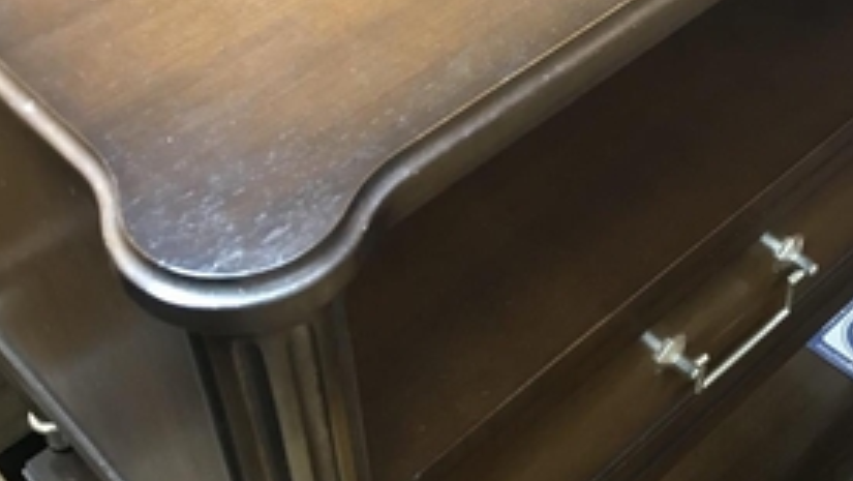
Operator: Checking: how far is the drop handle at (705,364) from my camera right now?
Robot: 96 cm.
